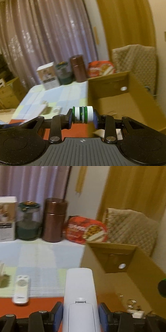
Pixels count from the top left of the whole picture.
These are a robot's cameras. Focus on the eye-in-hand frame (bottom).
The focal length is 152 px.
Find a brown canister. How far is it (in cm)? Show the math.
Pixel: (54, 220)
Edge pixels: (42, 219), (64, 221)
Span in the image = sqrt((64 - 42)^2 + (221 - 219)^2) = 22 px
Actual span: about 9.8 cm
Distance = focal length * actual span / span in the image = 152 * 9.8 / 22 = 67.7 cm
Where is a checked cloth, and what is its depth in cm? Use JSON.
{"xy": [37, 255], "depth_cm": 58.2}
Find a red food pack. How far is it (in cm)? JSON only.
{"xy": [87, 230], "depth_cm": 70.9}
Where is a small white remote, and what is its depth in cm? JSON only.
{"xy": [21, 289], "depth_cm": 40.7}
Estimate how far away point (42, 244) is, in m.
0.662
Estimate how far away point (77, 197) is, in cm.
110.3
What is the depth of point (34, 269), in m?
0.513
